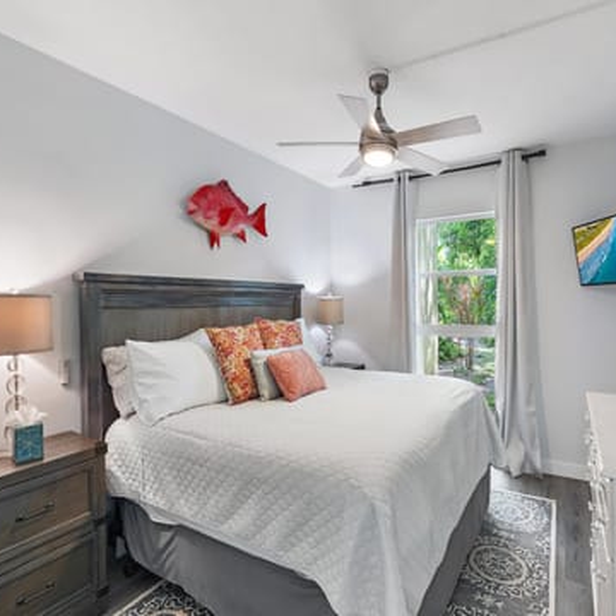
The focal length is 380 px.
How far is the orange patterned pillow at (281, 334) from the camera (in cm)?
286.9
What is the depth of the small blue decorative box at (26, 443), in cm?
161.0
